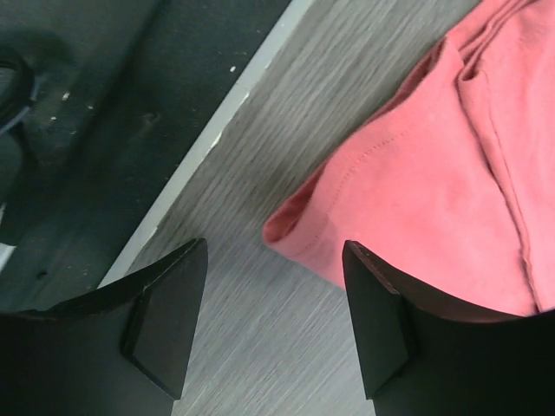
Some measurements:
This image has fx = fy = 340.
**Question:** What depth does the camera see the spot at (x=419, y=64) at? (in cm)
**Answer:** 15.2cm from the camera.

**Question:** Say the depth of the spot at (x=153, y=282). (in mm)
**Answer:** The spot at (x=153, y=282) sits about 94mm away.

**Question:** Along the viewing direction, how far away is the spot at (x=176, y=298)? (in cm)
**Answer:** It's 11.0cm away.

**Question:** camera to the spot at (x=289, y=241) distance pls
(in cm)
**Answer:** It's about 15.9cm away.

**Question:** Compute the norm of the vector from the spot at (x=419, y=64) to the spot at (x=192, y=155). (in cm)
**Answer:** I'd say 10.9cm.

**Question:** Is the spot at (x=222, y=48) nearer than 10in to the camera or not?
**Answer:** yes

